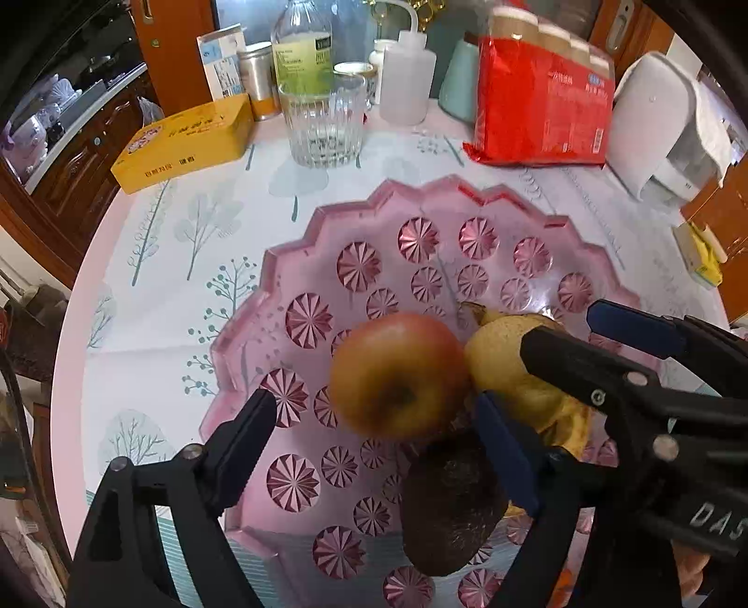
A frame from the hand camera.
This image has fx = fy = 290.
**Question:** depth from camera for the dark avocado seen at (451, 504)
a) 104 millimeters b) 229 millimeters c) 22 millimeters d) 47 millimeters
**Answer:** a)

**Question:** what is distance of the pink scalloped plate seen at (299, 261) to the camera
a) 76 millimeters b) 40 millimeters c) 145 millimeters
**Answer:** c)

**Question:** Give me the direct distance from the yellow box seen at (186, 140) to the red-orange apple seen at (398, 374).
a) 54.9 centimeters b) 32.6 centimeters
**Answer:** b)

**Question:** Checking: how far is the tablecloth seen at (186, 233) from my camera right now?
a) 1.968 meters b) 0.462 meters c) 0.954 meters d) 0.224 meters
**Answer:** d)

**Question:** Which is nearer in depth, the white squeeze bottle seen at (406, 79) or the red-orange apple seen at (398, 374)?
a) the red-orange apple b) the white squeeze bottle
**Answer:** a)

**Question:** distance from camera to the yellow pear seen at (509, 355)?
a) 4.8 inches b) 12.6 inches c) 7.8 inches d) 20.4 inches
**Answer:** a)

